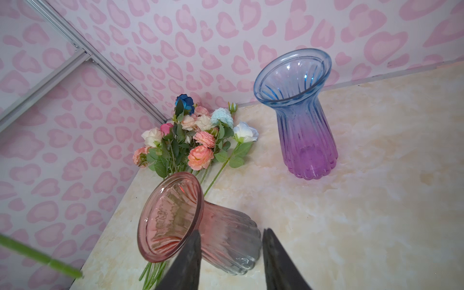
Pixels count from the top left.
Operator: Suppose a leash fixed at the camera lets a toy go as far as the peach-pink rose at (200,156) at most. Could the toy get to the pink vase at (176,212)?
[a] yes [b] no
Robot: a
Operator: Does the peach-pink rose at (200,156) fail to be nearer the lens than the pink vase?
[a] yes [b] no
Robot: a
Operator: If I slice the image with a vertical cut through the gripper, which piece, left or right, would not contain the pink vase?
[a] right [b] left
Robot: a
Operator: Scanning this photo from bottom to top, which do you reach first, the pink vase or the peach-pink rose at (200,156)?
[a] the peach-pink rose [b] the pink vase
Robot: b
